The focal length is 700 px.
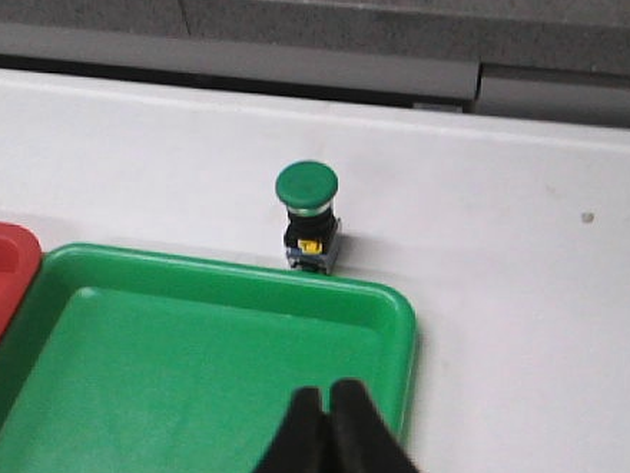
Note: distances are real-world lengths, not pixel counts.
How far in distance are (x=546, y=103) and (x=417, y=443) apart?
0.950ft

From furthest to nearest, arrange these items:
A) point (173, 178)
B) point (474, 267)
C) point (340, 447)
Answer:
1. point (173, 178)
2. point (474, 267)
3. point (340, 447)

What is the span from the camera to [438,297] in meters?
0.457

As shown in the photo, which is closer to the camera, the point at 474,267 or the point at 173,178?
the point at 474,267

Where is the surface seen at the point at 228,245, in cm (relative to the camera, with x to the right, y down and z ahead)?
(-6.0, 0.7, 49.2)

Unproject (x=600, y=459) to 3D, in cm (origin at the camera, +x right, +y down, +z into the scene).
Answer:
(15.7, 12.2, 38.7)

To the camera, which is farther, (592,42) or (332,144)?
(332,144)

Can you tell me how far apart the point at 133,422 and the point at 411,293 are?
18.9cm

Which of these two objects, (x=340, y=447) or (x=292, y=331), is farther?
(x=292, y=331)

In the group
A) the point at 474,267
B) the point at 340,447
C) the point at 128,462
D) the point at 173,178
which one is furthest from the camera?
the point at 173,178

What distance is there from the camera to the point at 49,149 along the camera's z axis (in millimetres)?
569

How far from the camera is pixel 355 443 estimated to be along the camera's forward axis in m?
0.091

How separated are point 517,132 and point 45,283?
0.357 metres

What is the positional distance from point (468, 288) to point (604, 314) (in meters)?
0.084

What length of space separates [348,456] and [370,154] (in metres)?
0.462

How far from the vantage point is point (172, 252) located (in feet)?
1.614

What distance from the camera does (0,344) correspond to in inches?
16.69

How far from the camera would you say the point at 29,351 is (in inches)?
17.37

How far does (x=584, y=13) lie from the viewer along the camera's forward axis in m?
0.473

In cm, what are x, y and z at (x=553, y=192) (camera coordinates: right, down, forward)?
(17.0, -3.1, 50.4)

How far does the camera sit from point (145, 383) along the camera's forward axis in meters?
0.431

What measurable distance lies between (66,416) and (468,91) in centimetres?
37.1

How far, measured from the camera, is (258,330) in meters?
0.448
